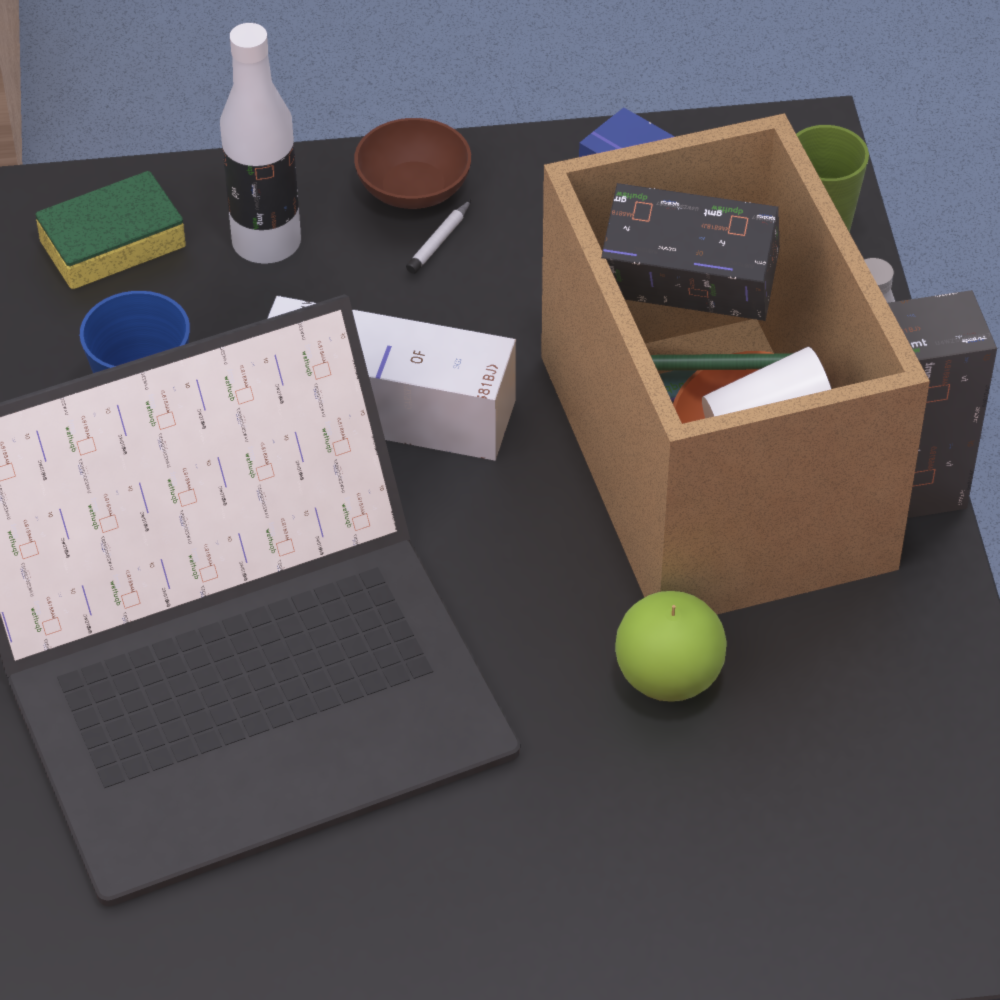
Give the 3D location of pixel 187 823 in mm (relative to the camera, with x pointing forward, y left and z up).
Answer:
(2123, 228, -236)

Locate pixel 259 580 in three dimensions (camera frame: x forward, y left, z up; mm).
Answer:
(2260, 187, -63)

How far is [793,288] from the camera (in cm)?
234.2

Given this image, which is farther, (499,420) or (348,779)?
(499,420)

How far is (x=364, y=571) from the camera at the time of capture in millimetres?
2274

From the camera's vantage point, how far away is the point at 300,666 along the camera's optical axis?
221.3 centimetres

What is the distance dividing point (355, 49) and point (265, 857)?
188.7 cm

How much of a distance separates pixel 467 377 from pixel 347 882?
44.1 centimetres

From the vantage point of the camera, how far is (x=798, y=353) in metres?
2.196

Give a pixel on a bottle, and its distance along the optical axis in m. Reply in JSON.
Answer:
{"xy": [258, 155], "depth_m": 2.411}

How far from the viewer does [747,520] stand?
2181 mm

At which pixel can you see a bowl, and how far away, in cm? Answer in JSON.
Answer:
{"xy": [412, 162], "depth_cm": 258.3}

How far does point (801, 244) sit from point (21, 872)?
2.539ft

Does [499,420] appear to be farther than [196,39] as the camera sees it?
No

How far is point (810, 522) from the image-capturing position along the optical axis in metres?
2.207

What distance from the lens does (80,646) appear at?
7.295ft

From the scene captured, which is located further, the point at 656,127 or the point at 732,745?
the point at 656,127

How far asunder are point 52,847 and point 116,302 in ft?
1.568

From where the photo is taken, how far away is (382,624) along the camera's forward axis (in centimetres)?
224.0
